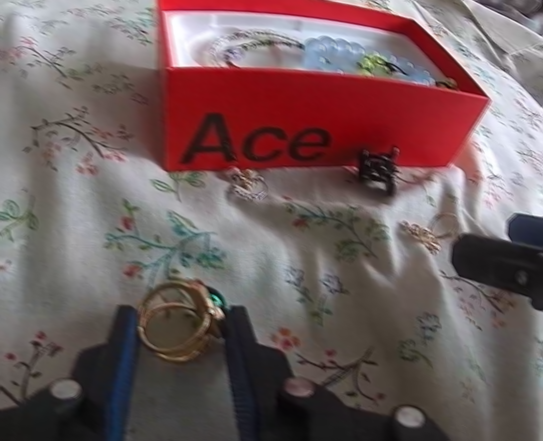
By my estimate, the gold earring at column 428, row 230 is 185 millimetres from the camera.
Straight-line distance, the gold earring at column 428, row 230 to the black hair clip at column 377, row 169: 41 millimetres.
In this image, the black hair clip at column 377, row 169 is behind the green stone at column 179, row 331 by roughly 69 millimetres.
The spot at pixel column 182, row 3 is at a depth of 187 millimetres.
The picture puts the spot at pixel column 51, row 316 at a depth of 115 millimetres.
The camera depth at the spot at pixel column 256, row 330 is 137 millimetres.
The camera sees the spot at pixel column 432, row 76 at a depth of 212 millimetres.
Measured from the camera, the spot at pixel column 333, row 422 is 69 millimetres away.
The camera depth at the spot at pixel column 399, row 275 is 159 millimetres.
